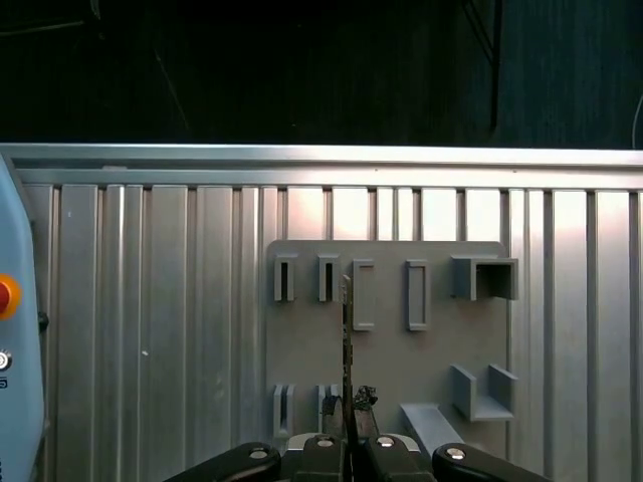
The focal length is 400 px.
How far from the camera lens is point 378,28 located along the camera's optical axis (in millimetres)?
1178

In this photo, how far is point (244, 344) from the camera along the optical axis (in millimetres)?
345

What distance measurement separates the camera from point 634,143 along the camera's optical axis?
1.193 metres

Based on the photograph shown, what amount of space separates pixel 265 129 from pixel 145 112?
355 mm

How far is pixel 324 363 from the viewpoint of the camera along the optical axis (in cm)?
34.1

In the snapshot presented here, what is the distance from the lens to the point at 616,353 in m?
0.353

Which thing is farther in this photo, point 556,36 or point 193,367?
point 556,36

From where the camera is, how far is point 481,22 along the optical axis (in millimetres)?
1131

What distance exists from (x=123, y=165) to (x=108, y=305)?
12.4cm

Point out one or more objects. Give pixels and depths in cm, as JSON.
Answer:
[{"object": "grey plate", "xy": [387, 356], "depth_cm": 34.2}]

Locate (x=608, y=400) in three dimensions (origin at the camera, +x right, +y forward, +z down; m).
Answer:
(0.258, 0.352, 0.138)

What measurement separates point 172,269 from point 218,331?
6.7 centimetres

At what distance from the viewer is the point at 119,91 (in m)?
1.153

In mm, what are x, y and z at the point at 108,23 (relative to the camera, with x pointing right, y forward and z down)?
(-623, 1155, -655)

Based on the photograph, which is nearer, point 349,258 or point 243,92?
point 349,258

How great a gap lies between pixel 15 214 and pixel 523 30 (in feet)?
4.531

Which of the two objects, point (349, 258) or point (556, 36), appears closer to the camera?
point (349, 258)

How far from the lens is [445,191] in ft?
1.160
